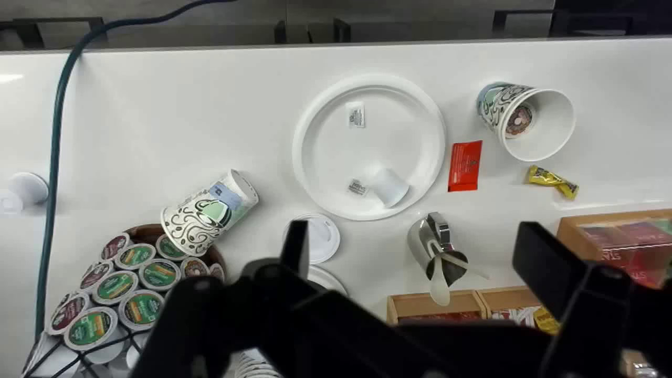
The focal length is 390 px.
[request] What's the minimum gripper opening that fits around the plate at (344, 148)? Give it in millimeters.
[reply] 222 millimetres
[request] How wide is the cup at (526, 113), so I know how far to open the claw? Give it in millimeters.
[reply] 128 millimetres
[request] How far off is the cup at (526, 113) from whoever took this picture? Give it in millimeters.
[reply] 541 millimetres
